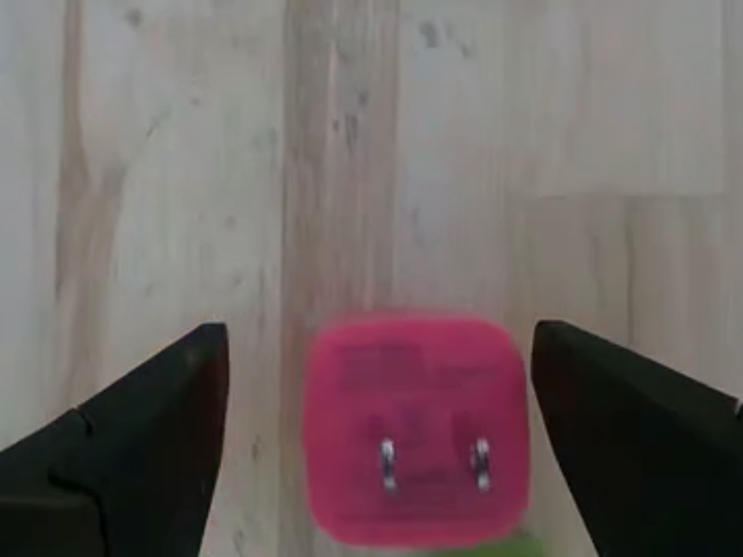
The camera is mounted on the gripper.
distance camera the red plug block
About 9.9 cm.
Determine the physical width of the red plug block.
About 3.4 cm.
